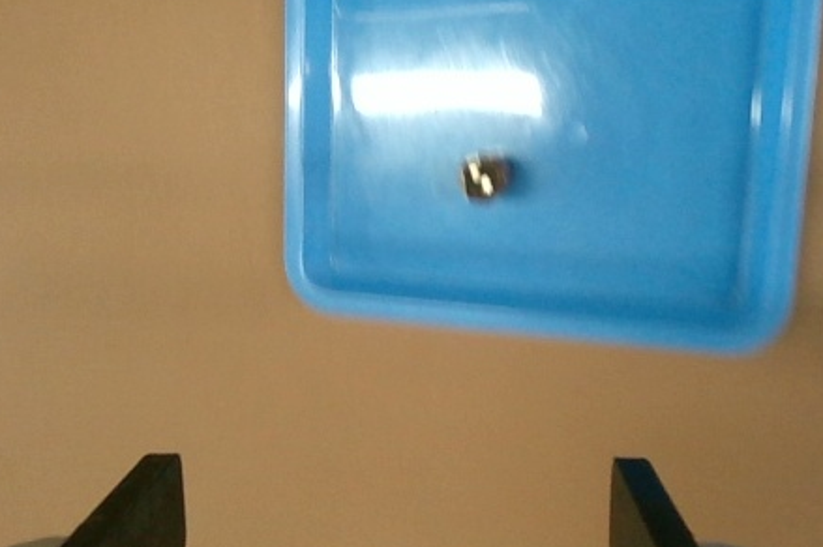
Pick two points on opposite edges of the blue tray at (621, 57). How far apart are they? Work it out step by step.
Real size: about 33.7 cm
Edge pixels: (285, 125), (808, 131)
Size in pixels = sqrt((808 - 285)^2 + (131 - 125)^2) = 523 px
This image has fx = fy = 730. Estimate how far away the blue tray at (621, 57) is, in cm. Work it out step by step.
Depth = focal length * real size / size in pixels = 730 * 33.7 / 523 = 47.0 cm
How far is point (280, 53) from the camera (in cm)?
52.7
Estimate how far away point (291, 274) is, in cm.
52.0
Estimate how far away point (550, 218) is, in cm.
49.6
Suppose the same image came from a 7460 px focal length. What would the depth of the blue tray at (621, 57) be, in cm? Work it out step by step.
Depth = focal length * real size / size in pixels = 7460 * 33.7 / 523 = 480.7 cm
